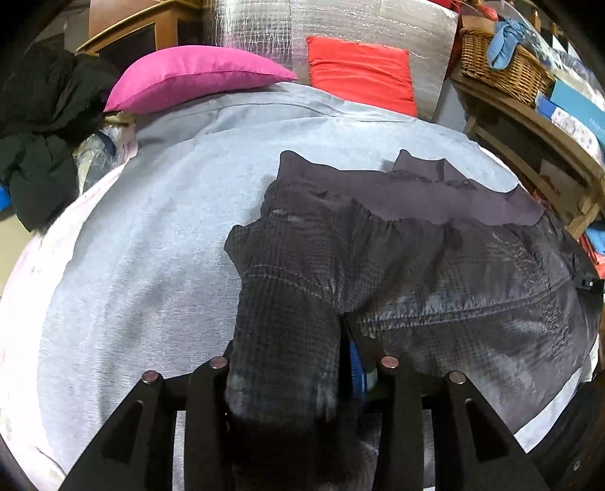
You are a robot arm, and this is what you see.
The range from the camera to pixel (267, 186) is 28.9 centimeters.
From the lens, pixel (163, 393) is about 6.2 centimeters away.
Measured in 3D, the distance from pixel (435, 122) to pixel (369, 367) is 124.8 centimeters.
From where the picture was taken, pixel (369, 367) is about 7.3 centimeters away.
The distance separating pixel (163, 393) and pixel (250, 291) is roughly 5.7 centimeters.
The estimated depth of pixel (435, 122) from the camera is 86.4 centimeters.
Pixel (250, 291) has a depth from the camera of 9.9 centimeters.
